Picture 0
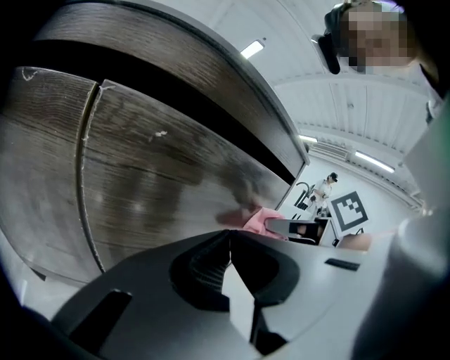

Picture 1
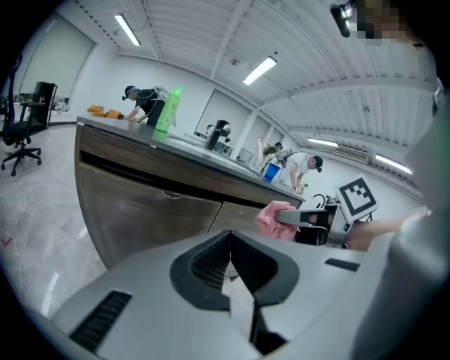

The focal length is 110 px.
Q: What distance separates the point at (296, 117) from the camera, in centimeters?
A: 296.1
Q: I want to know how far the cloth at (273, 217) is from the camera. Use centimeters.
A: 22.4
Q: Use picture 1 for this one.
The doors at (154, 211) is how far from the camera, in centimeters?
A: 22.1
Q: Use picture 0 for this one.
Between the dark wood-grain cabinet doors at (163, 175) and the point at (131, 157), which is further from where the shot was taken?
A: dark wood-grain cabinet doors at (163, 175)
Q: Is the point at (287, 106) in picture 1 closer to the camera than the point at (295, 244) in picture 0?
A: No
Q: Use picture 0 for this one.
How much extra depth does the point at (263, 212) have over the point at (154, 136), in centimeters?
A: 14.2
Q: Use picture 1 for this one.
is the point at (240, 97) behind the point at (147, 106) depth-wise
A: Yes
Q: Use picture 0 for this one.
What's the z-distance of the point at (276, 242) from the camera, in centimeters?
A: 7.3
